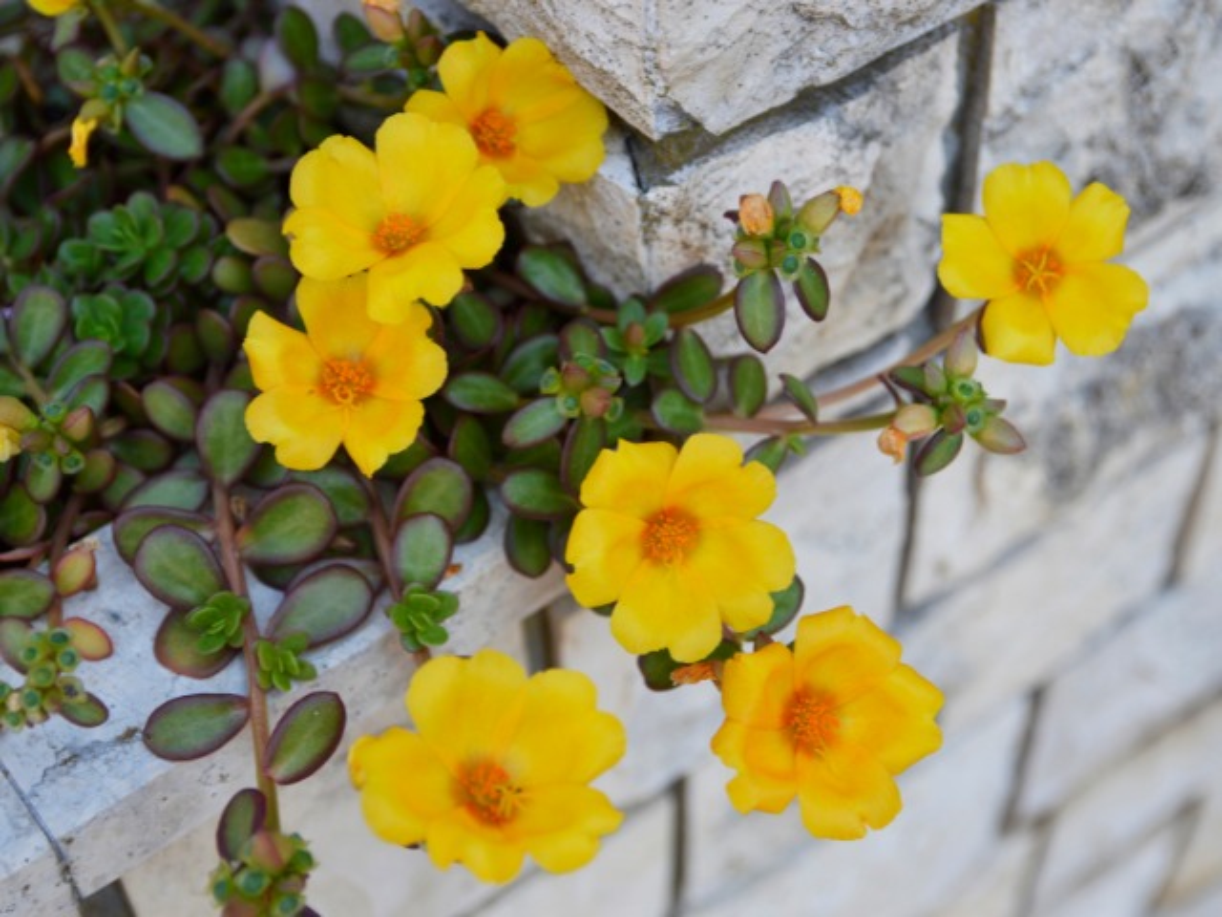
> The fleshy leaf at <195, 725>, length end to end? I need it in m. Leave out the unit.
0.014
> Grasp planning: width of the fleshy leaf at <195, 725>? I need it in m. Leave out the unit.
0.008
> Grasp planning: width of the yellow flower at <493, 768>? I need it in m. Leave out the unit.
0.034
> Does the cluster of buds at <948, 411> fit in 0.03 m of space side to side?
Yes.
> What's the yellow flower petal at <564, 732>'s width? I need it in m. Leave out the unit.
0.015
